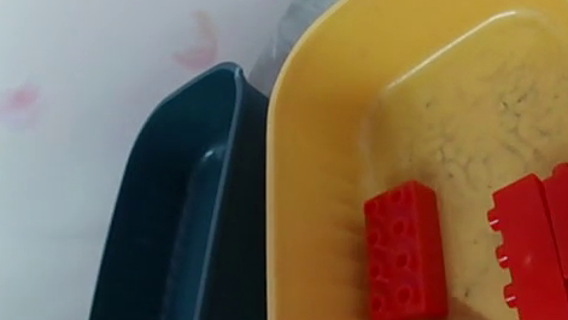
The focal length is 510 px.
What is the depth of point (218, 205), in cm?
27.0
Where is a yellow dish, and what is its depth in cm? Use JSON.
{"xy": [466, 71], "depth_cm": 25.8}
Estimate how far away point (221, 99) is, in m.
0.374
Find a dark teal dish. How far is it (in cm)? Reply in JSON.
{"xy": [181, 289], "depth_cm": 38.7}
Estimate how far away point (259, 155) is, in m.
0.302
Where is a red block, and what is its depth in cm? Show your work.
Pixel: (403, 236)
Endpoints: (367, 257), (442, 250)
Size in the image = √((442 − 367)² + (257 − 250)²) = 75 px
Actual size ≈ 3.6 cm
Depth = focal length × actual size ÷ size in the image = 510 × 3.6 ÷ 75 = 24.5 cm
